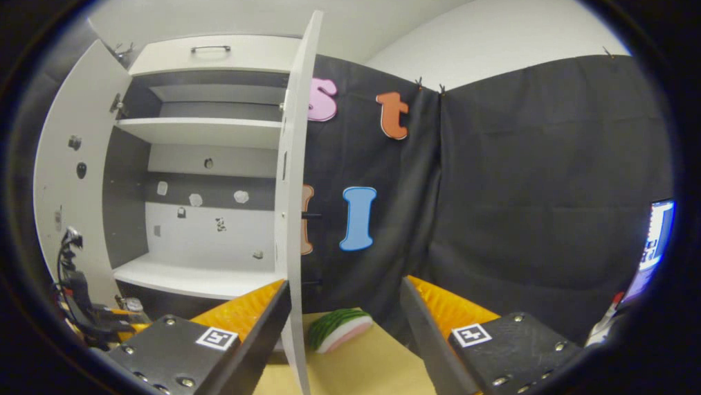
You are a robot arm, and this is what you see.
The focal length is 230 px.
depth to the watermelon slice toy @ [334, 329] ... 61.0 cm
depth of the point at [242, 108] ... 59.7 cm
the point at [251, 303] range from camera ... 10.8 cm
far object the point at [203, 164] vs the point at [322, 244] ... The point at [322, 244]
